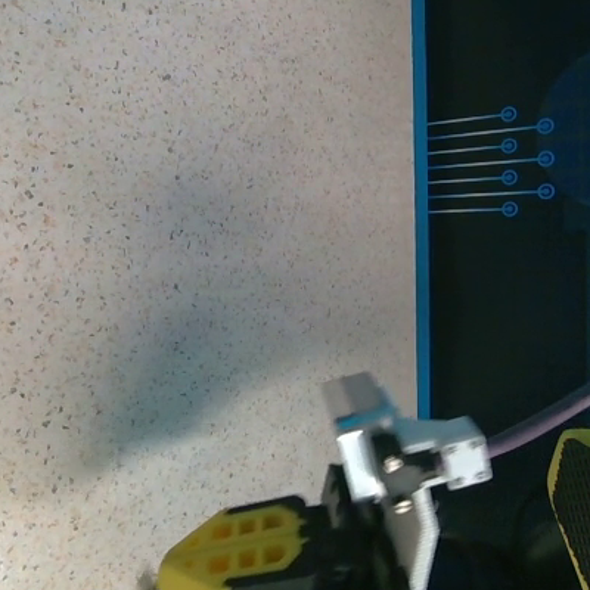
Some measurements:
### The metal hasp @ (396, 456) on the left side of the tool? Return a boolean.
false

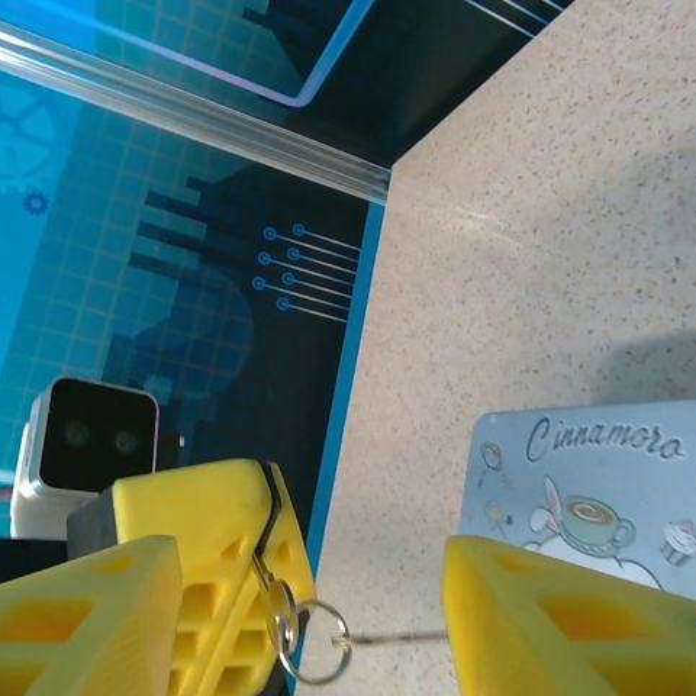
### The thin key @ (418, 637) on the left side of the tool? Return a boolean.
false

